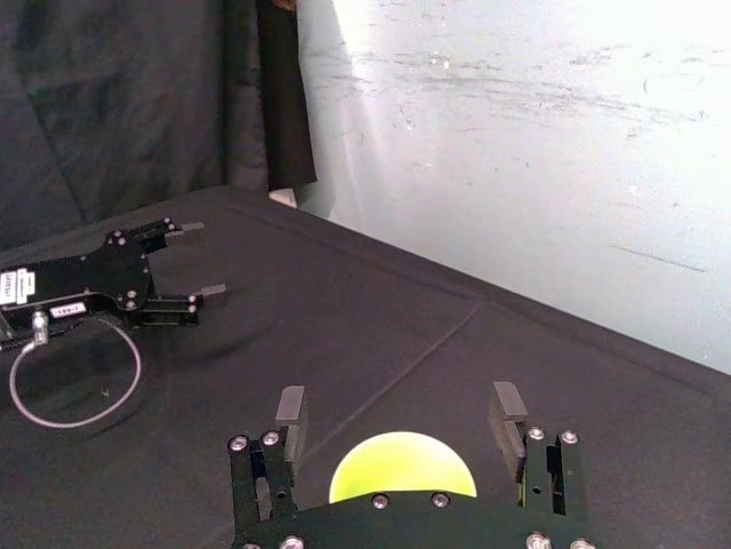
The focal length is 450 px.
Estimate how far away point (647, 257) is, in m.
0.623
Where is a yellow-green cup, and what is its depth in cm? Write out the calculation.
Location: (402, 467)
Edges: (337, 468), (463, 463)
Apparent size = sqrt((463 - 337)^2 + (468 - 463)^2) = 126 px
Actual size ≈ 5.8 cm
Distance = focal length * actual size / apparent size = 450 * 5.8 / 126 = 20.7 cm
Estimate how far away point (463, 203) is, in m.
0.819
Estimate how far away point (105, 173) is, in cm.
69.6
